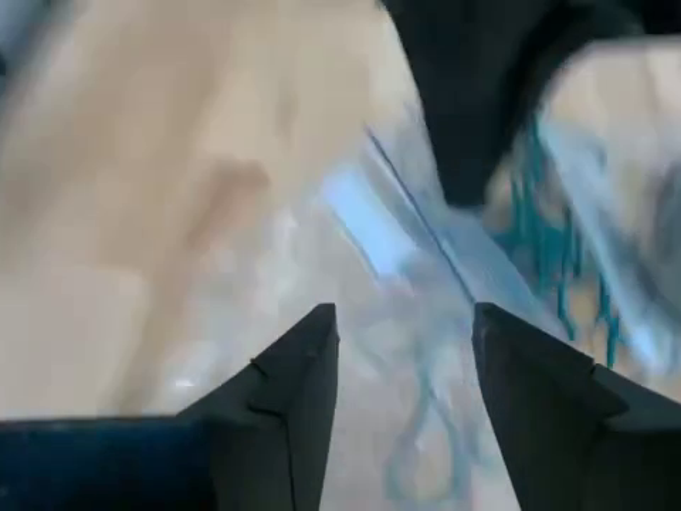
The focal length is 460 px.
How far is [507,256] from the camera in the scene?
25.6cm

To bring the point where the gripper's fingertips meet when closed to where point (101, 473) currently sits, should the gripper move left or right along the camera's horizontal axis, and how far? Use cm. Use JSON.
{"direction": "left", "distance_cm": 3.6}

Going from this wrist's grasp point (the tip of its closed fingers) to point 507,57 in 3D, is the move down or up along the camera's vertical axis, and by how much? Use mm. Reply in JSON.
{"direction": "up", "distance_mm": 79}

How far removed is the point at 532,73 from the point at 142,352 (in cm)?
18.7

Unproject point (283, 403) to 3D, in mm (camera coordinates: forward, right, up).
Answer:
(63, -8, -20)

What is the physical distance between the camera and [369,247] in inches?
9.65

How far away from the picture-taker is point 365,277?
0.778ft

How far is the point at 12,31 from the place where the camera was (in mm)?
268

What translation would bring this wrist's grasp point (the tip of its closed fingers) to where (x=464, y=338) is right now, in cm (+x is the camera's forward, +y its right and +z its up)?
(12.3, 4.6, -2.4)

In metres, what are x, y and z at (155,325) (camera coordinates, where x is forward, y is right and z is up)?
(0.209, -0.082, -0.031)

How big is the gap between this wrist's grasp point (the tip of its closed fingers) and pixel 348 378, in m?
0.112

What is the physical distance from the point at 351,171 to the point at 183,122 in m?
0.097

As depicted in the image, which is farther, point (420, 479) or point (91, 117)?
point (91, 117)

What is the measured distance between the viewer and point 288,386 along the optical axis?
68 mm

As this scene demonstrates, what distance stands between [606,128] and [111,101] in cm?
32.5

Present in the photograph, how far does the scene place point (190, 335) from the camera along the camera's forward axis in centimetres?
21.0

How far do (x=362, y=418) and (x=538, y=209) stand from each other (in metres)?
0.165

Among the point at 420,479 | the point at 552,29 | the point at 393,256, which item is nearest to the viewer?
the point at 552,29

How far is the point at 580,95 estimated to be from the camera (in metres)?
0.333

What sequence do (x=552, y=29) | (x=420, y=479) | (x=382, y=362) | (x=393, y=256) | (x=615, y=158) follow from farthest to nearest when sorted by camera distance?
(x=615, y=158) > (x=393, y=256) > (x=382, y=362) > (x=420, y=479) > (x=552, y=29)

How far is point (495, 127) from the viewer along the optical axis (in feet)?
0.487

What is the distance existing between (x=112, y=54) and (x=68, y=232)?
118 mm

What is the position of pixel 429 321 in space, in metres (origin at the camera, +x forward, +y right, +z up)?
(0.232, 0.045, -0.033)

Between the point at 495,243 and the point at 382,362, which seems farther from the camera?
the point at 495,243

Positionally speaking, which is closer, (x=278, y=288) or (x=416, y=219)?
(x=278, y=288)

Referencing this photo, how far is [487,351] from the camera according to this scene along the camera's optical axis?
0.095m

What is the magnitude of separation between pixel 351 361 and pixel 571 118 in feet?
0.790
